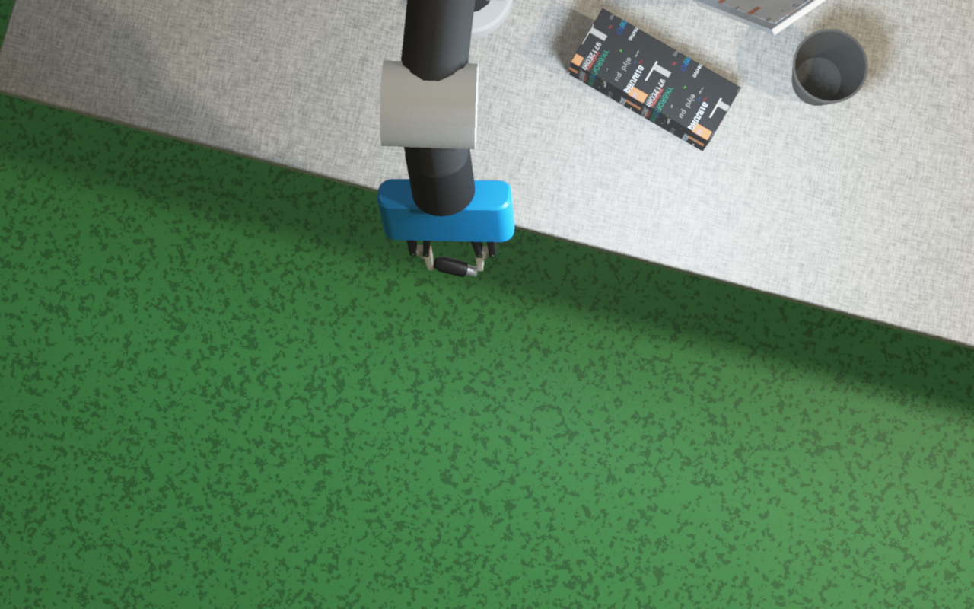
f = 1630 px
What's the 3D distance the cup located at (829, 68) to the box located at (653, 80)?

0.8 ft

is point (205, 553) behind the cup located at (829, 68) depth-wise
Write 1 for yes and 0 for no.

1

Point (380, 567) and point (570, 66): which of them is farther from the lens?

point (380, 567)

